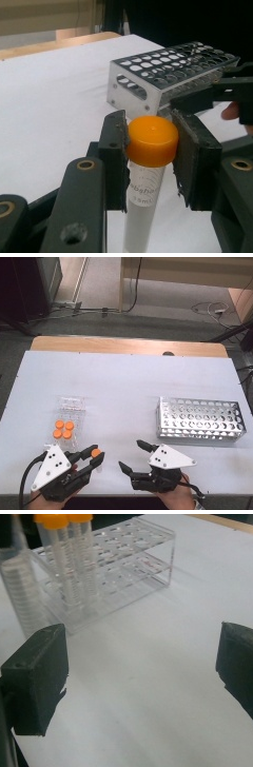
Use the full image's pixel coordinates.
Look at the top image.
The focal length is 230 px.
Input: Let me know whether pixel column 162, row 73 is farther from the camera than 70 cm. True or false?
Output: false
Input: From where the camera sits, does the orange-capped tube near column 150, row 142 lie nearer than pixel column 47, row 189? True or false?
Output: true
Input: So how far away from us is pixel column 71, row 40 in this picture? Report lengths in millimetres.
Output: 648 mm
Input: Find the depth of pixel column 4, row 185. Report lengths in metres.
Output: 0.243 m
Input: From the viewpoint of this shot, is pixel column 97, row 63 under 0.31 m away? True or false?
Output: false
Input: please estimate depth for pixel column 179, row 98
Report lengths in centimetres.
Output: 20.9 cm
